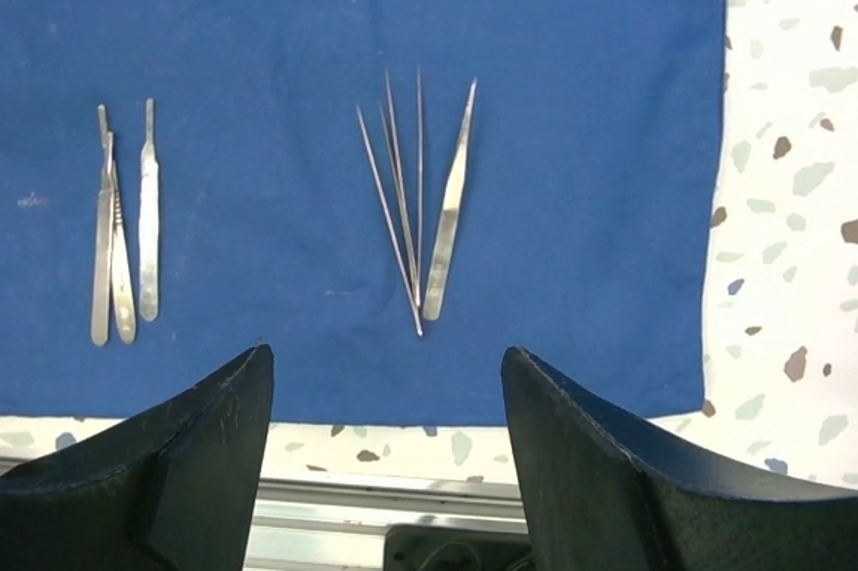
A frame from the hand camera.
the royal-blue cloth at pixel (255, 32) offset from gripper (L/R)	Left: 7.2 cm
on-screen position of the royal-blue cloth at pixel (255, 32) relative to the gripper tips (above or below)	Above
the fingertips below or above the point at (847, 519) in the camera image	Above
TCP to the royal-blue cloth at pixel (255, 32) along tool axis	22.6 cm
